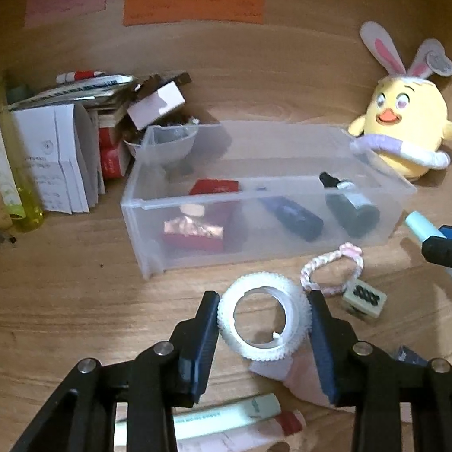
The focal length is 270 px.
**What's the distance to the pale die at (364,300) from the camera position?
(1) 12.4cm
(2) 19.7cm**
2

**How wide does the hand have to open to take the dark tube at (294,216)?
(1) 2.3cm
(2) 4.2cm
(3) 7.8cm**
1

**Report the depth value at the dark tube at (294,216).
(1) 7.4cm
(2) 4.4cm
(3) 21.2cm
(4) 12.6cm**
3

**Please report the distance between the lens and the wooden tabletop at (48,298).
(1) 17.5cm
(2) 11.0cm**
1

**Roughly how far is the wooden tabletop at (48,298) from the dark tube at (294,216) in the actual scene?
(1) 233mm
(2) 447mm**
1

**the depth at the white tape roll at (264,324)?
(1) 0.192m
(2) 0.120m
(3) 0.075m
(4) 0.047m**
1

